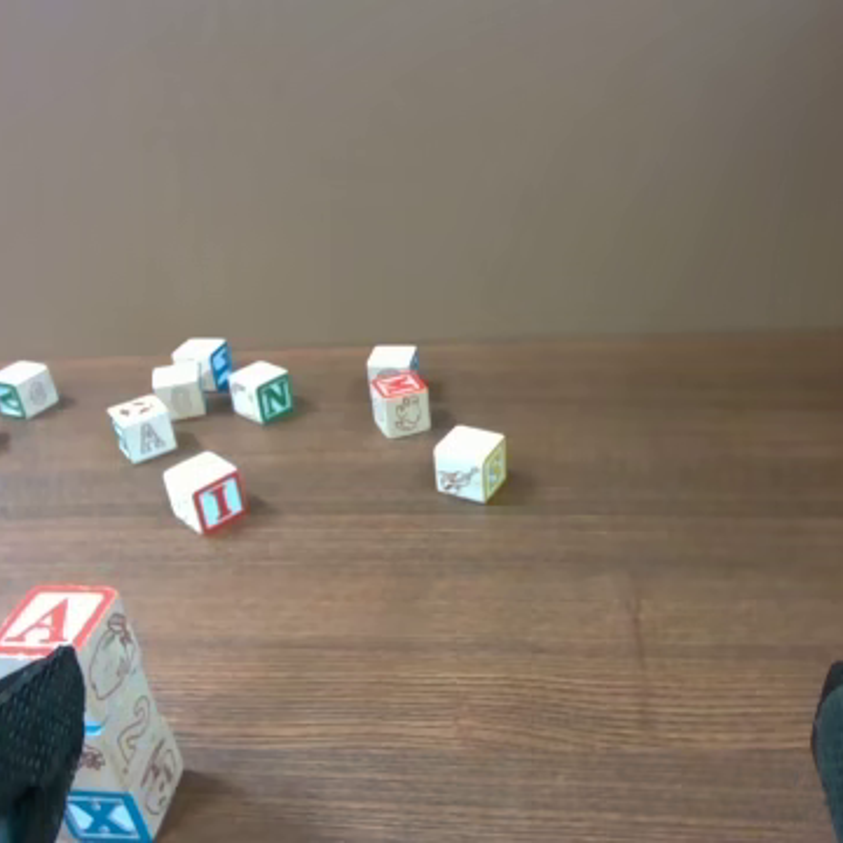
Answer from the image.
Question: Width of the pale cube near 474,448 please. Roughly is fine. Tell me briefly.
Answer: Edge to edge, the pale cube near 474,448 spans 38 mm.

